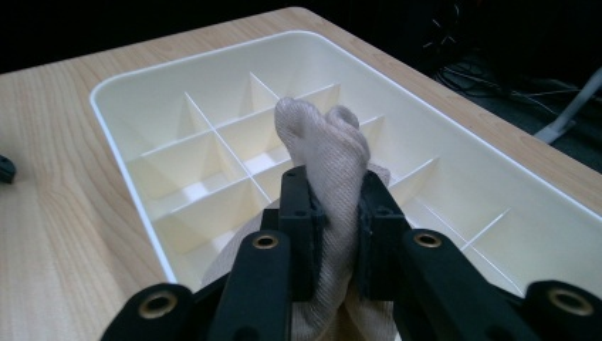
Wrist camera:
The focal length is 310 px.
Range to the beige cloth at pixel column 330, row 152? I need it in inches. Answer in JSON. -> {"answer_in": 3.5}
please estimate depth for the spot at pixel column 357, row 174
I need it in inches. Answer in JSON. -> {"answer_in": 3.5}
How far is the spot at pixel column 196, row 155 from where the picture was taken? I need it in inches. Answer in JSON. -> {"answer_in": 9.3}
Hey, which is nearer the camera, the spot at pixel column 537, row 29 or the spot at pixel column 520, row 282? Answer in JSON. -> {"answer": "spot at pixel column 520, row 282"}
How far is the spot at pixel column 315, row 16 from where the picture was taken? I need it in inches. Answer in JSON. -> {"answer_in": 19.5}
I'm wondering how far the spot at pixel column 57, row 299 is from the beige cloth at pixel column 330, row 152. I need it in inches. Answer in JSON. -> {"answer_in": 8.2}
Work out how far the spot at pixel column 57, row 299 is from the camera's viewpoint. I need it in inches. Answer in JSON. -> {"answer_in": 7.6}
